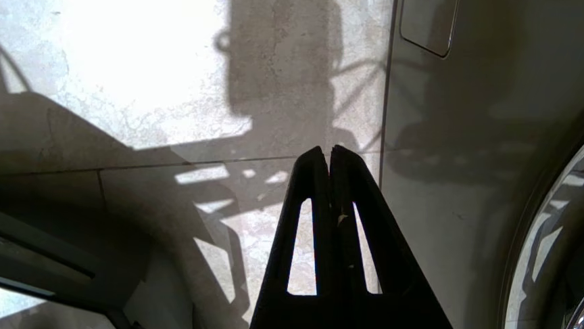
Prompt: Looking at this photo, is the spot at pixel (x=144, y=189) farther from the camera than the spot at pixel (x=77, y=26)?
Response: yep

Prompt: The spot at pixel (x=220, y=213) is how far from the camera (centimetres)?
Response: 58.6 cm

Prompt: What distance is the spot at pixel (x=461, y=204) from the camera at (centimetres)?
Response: 38.9 cm

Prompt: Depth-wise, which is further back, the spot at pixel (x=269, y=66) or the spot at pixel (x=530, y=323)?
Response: the spot at pixel (x=269, y=66)

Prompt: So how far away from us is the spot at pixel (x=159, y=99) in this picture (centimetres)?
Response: 50.5 cm

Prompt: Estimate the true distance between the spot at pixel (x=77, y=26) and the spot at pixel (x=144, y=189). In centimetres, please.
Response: 20.2 cm

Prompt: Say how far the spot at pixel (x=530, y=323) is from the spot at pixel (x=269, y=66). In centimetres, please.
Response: 36.2 cm

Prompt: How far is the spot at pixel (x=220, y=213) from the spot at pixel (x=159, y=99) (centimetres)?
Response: 17.1 cm

